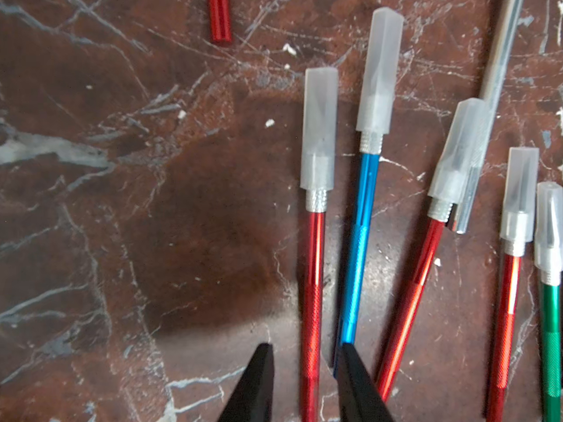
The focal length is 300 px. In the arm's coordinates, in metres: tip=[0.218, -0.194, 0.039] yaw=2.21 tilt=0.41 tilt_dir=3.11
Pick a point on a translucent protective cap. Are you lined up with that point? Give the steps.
Translucent protective cap: at (322, 77)
Going straight down, the gripper lands at: (286, 308)
Gap right in the picture ≈ 0.012 m
Gap up in the picture ≈ 0.086 m
Picture right, in the arm's axes = (cos(yaw), sin(yaw)) = (cos(2.21), sin(2.21)) = (-0.597, 0.803)
Picture up, in the arm's axes = (-sin(yaw), cos(yaw)) = (-0.803, -0.597)
Move = gap right × picture right + gap up × picture up = 0.012 × (-0.597, 0.803) + 0.086 × (-0.803, -0.597) = (-0.076, -0.042) m
New position = tip + move = (0.218, -0.194) + (-0.076, -0.042) = (0.142, -0.236) m
Distance to move = √((-0.076)² + (-0.042)²) = 0.087 m
Lined up (within 0.02 m)? 0.087 ≥ 0.02, so no
